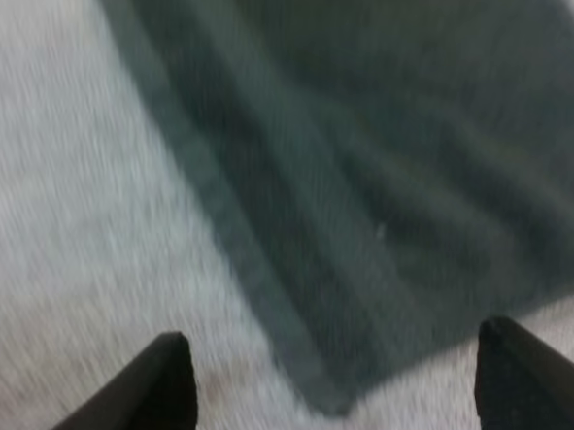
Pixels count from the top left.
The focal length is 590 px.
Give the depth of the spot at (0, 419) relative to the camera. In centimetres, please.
21.1 cm
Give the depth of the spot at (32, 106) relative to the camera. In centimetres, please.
24.3 cm
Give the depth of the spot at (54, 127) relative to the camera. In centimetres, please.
24.3 cm
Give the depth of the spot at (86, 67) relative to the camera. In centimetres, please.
25.1 cm
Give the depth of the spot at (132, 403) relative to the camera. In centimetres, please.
8.1 cm
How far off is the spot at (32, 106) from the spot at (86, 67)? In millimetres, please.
27 mm
